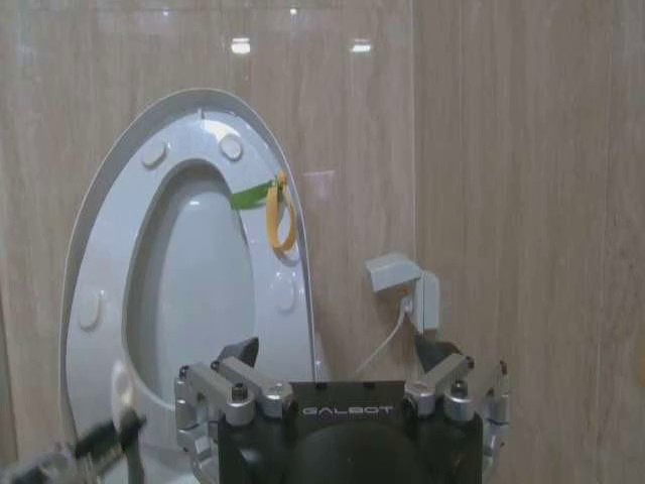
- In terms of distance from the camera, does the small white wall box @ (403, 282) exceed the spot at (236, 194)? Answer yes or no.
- Yes
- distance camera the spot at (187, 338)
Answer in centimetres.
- About 55.8 cm
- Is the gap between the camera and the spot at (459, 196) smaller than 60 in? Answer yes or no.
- Yes
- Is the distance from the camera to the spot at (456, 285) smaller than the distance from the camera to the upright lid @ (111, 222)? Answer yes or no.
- No
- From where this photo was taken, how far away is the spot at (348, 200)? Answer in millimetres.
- About 859 mm
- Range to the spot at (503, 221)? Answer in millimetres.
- About 480 mm
